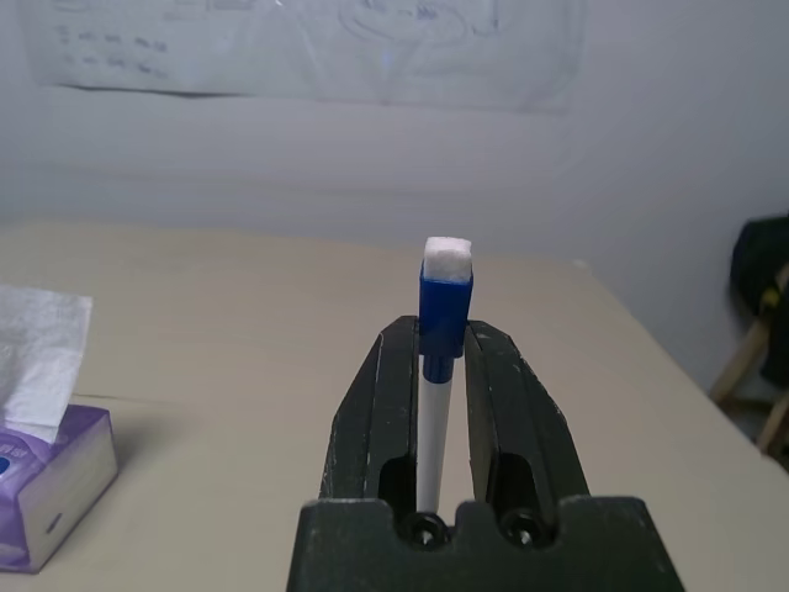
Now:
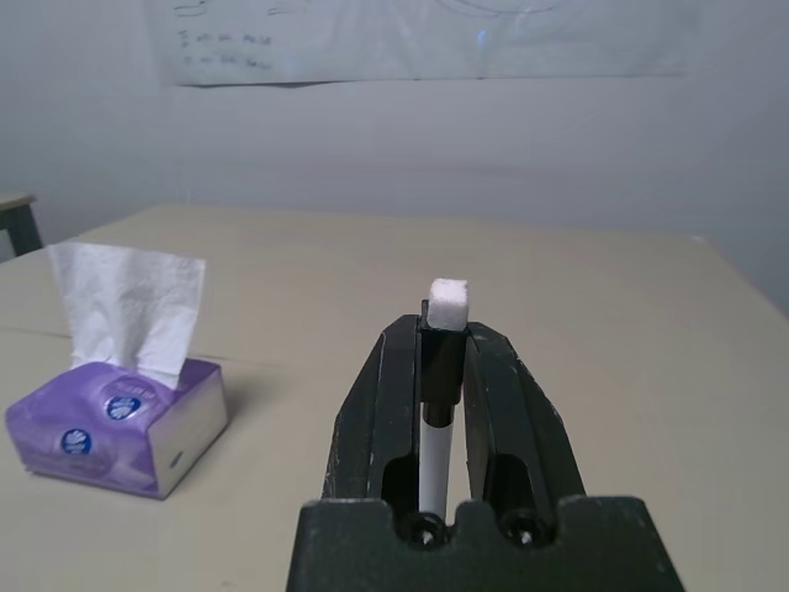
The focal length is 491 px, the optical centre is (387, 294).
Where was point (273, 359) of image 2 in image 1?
[169, 396]
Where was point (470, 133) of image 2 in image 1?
[374, 155]
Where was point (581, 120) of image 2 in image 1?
[478, 148]
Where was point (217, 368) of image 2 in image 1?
[105, 413]
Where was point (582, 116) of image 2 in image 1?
[479, 145]
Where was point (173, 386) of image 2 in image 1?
[51, 440]
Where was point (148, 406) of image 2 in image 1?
[19, 466]
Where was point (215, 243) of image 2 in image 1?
[101, 263]
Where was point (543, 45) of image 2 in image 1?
[442, 75]
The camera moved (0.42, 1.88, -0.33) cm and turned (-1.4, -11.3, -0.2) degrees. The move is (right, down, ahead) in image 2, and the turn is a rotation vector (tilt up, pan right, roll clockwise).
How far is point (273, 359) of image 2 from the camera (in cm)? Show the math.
In image 1: (169, 396)
Lens distortion: small
Corrected for the turn = (169, 396) rotated by (1.4, 11.3, 0.2) degrees = (277, 377)
Shift in y = 377 - 359 = 18 px
Pixels from centre = 377 - 294 = 83 px
Depth = (focal length × move down - pixels from centre × move ahead) / shift = (491 × 1.88 - 83 × (-0.33)) / 18 = (923.08 - (-27.39)) / 18 = 950.47 / 18 = 52.8 cm
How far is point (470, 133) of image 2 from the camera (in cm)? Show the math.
In image 1: (374, 155)
Lens distortion: small
Corrected for the turn = (374, 155) rotated by (1.4, 11.3, 0.2) degrees = (472, 140)
Shift in y = 140 - 133 = 7 px, too small to triangulate
Depth by eye ≈ 128.5 cm
